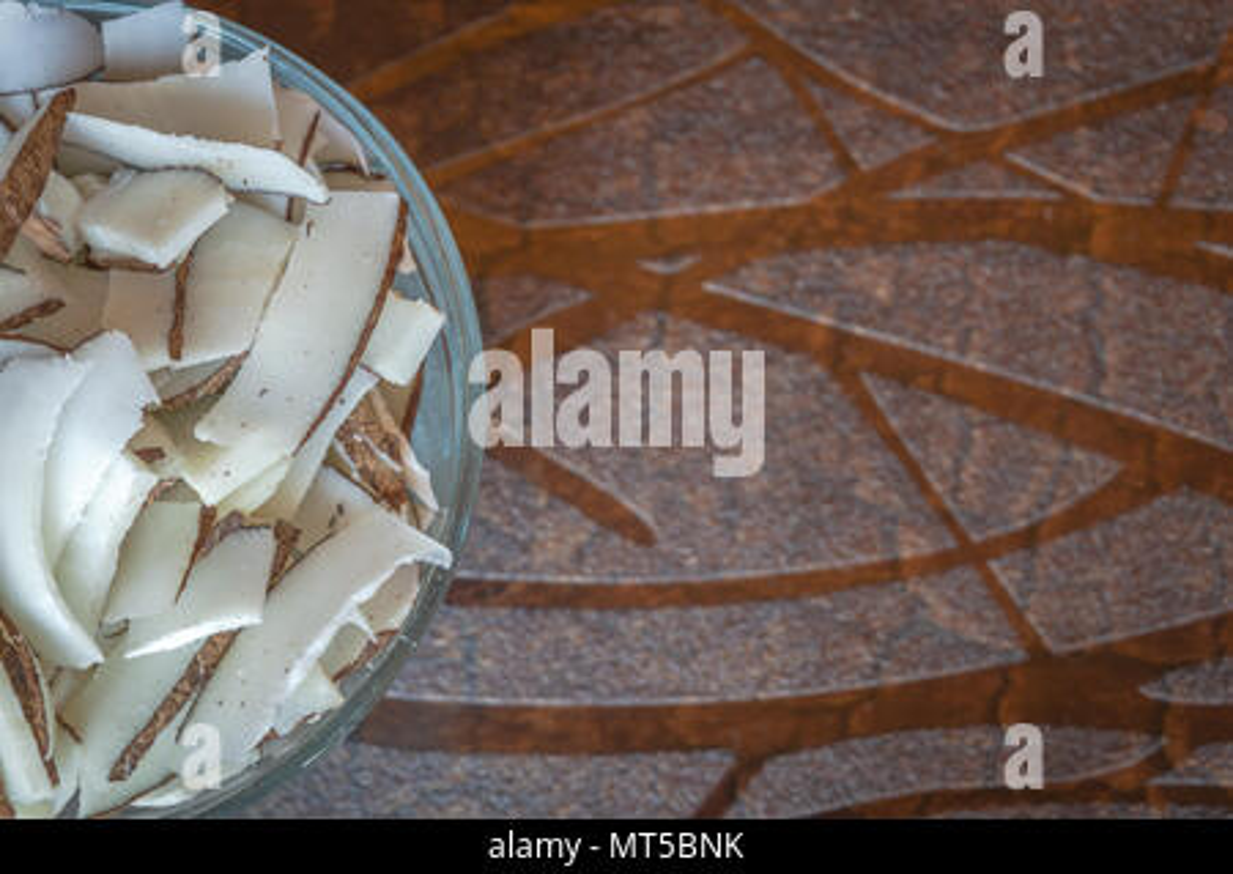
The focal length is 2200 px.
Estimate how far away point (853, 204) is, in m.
0.55
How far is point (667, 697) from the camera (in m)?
0.55
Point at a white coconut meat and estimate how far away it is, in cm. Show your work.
Position in the image: (313, 324)
Edge pixels: (234, 445), (382, 195)
Size in the image = sqrt((382 - 234)**2 + (445 - 195)**2) = 291 px
Real size ~ 6.0 cm
Depth = focal length * real size / size in the image = 2200 * 6.0 / 291 = 45.4 cm
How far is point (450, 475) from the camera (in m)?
0.50
